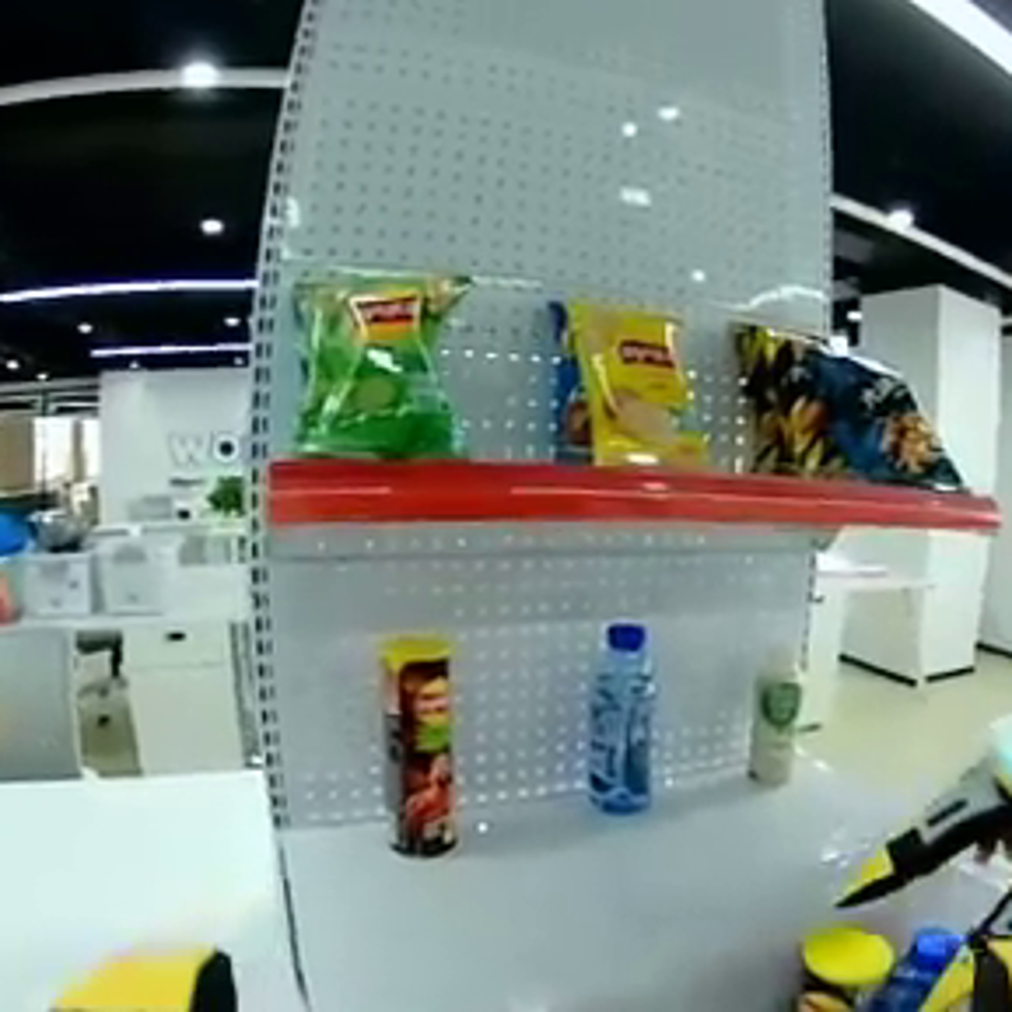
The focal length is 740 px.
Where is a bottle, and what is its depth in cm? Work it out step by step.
Pixel: (625, 695)
Endpoints: (618, 810), (626, 625)
Size in pixels = √((626 − 618)² + (810 − 625)²) = 185 px
True size ≈ 20.6 cm
Depth = focal length × true size ÷ size in pixels = 740 × 20.6 ÷ 185 = 82.4 cm
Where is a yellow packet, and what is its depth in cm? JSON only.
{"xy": [625, 407], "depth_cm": 65.8}
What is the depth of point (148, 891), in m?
0.779
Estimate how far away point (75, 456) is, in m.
4.831
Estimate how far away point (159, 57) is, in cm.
176.2
